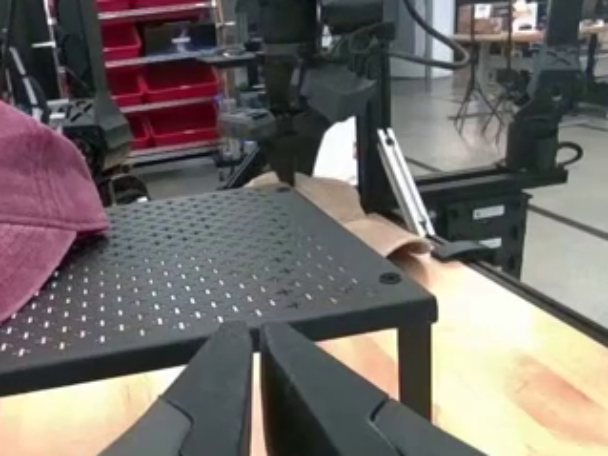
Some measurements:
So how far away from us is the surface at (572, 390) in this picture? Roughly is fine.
0.44 m
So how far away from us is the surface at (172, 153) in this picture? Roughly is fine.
4.60 m
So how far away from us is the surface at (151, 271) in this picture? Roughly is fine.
0.30 m
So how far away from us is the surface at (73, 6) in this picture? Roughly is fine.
0.65 m
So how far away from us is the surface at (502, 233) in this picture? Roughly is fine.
0.90 m
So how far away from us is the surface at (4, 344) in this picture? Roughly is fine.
0.24 m
